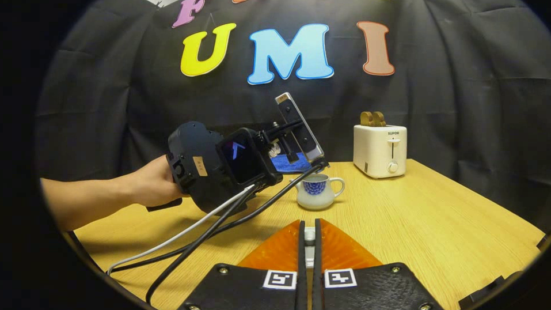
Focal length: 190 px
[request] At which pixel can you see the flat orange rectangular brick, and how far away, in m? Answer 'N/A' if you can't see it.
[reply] N/A
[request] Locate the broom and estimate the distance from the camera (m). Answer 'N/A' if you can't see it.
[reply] N/A
